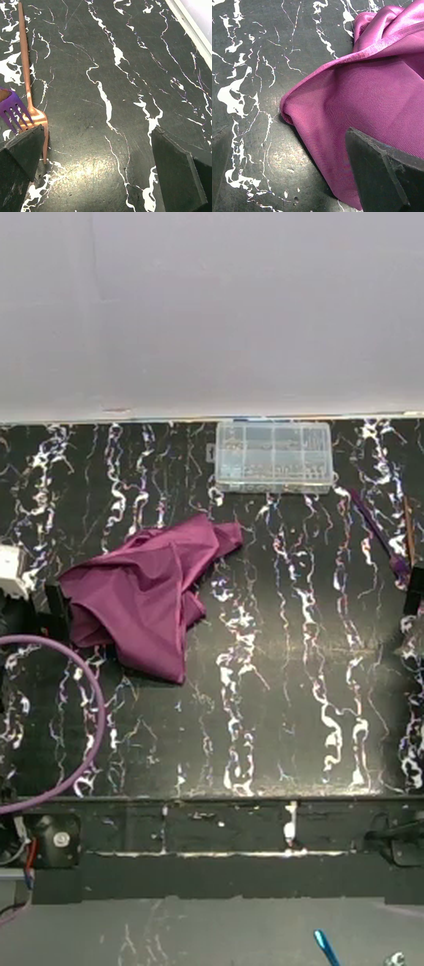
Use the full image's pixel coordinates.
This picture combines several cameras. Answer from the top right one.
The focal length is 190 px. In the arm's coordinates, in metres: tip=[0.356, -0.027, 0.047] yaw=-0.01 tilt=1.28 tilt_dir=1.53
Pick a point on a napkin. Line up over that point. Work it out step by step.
Napkin: pixel (394, 97)
Where the gripper would land: (283, 141)
Gap right in the image ≈ 0.071 m
Gap up in the image ≈ 0.016 m
Image right, in the arm's axes = (cos(yaw), sin(yaw)) = (cos(-0.01), sin(-0.01)) = (1.000, -0.010)
Image up, in the arm's axes = (-sin(yaw), cos(yaw)) = (0.010, 1.000)
Move = gap right × image right + gap up × image up = 0.071 × (1.000, -0.010) + 0.016 × (0.010, 1.000) = (0.071, 0.015) m
Target = tip + move = (0.356, -0.027) + (0.071, 0.015) = (0.427, -0.012) m
Distance to move = √(0.071² + 0.015²) = 0.073 m
Already lined up (within 0.02 m)? 0.073 ≥ 0.02, so no
